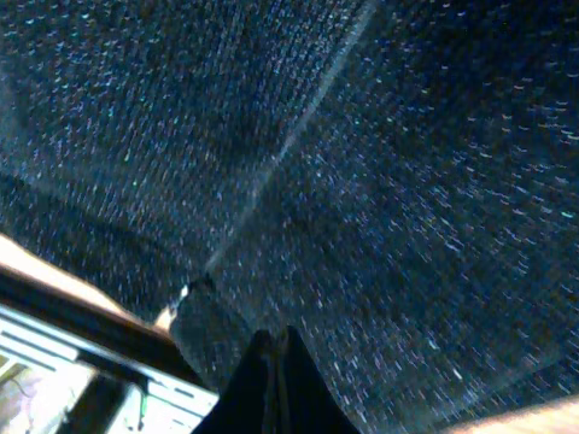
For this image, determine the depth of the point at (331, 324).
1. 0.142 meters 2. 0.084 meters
1
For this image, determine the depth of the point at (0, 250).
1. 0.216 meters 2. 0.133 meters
1
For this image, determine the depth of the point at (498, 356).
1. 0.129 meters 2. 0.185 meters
1
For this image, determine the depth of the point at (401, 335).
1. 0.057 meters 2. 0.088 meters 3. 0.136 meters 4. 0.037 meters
3
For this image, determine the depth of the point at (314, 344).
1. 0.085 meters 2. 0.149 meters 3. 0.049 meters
2
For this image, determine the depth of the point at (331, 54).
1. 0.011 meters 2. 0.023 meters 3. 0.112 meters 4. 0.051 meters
3
